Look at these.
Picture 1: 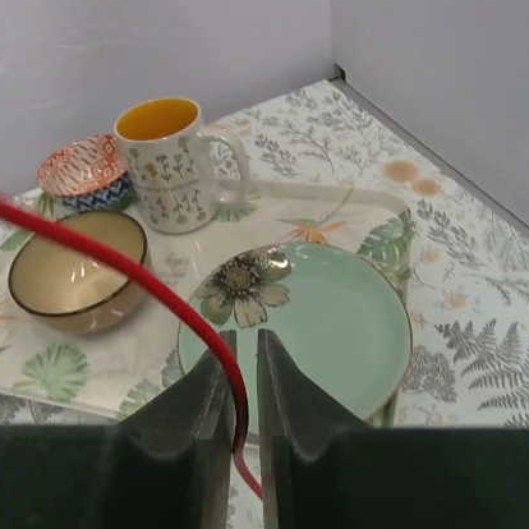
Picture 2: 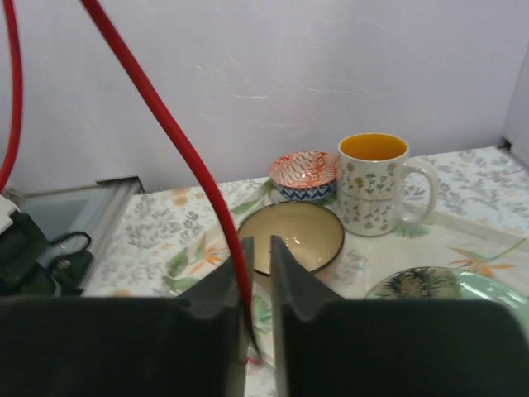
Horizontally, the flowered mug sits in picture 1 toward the left.
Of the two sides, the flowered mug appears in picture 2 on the right.
